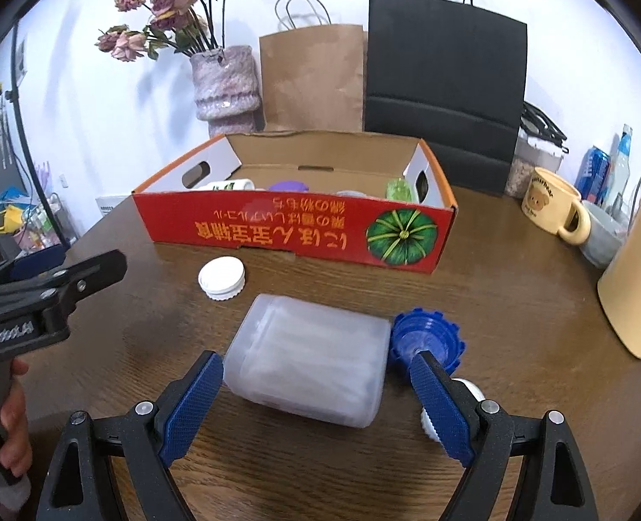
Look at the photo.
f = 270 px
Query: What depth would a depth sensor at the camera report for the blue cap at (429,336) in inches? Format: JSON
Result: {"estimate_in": 6.7}
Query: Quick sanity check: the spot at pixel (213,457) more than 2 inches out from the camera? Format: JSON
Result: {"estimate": true}
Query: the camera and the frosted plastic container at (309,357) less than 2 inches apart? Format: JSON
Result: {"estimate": false}
